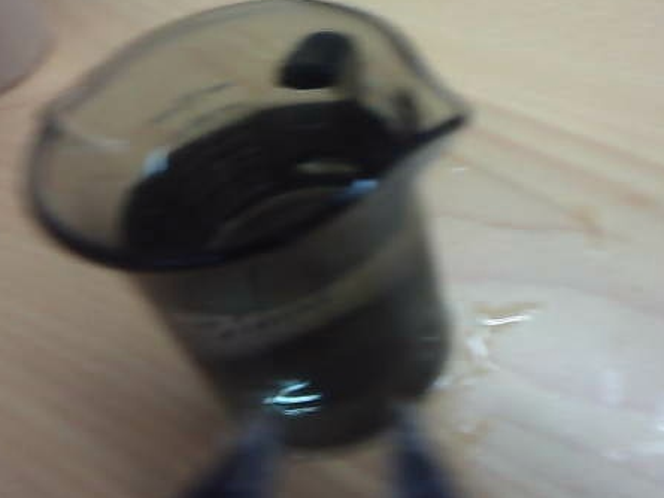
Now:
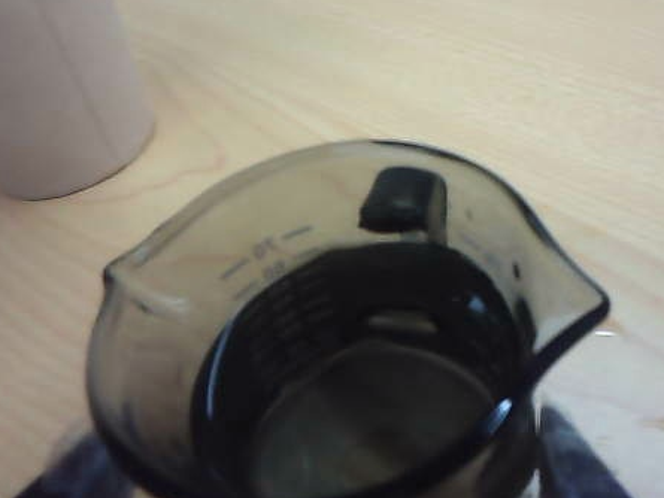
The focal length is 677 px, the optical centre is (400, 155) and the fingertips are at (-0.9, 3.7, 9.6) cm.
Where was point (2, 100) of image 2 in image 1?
out of view
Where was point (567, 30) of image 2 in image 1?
out of view
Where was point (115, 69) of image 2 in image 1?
out of view
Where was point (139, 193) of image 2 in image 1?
[41, 98]
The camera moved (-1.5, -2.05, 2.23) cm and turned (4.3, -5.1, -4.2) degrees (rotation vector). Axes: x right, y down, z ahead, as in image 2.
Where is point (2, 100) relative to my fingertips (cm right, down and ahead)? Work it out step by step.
Same point in image 1: out of view, so can't triangulate
Depth by eye ≈ 18.5 cm
Right of the camera = (x - centre x) · depth / focal length = (2 - 400) · 18.5 / 677 = -10.9 cm
Down from the camera = (y - centre y) · depth / focal length = (100 - 155) · 18.5 / 677 = -1.5 cm
Offset = (right, down, depth) - fingertips = (-10.9, -1.5, 18.5) - (-0.9, 3.7, 9.6) = (-10.0, -5.2, 8.9) cm
Between the fingers? no
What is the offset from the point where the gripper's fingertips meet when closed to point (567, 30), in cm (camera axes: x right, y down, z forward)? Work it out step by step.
Same point in image 1: out of view, so can't triangulate
Depth by eye ≈ 24.3 cm
Right of the camera = (x - centre x) · depth / focal length = (567 - 400) · 24.3 / 677 = 6.0 cm
Down from the camera = (y - centre y) · depth / focal length = (30 - 155) · 24.3 / 677 = -4.5 cm
Offset = (right, down, depth) - fingertips = (6.0, -4.5, 24.3) - (-0.9, 3.7, 9.6) = (6.9, -8.2, 14.7) cm
Between the fingers? no
